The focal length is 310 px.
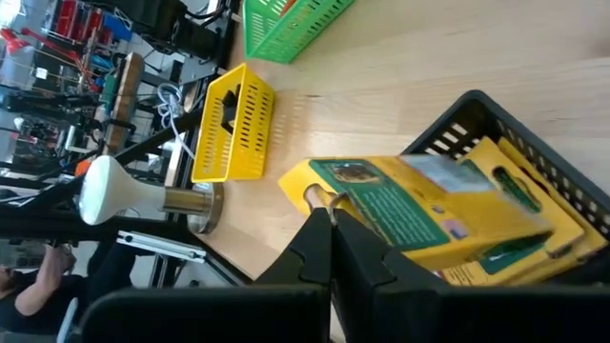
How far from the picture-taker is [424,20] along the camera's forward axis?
264mm

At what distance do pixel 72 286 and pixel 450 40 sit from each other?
2.15 m

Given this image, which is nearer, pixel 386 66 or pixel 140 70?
pixel 386 66

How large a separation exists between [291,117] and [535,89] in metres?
0.25

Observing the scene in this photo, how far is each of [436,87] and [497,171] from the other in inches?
3.88

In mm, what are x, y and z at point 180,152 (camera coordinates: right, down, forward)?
(-242, -32, 609)

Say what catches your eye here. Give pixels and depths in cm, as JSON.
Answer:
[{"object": "black tray", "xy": [486, 113], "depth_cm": 16.5}, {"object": "yellow box", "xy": [424, 212], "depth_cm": 12.9}]

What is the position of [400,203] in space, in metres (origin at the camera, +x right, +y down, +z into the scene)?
(0.041, 0.014, 0.129)

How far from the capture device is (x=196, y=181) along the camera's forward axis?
0.43 metres

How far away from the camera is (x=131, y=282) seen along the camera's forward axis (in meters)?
2.02

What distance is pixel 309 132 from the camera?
354mm

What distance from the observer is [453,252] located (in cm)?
11.9

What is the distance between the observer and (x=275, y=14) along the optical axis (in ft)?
1.46

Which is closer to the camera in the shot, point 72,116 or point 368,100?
point 368,100

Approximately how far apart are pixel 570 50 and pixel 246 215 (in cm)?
36.2

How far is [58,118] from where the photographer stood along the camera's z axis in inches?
61.08

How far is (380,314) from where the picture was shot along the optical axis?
0.06 meters

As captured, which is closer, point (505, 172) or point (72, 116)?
point (505, 172)
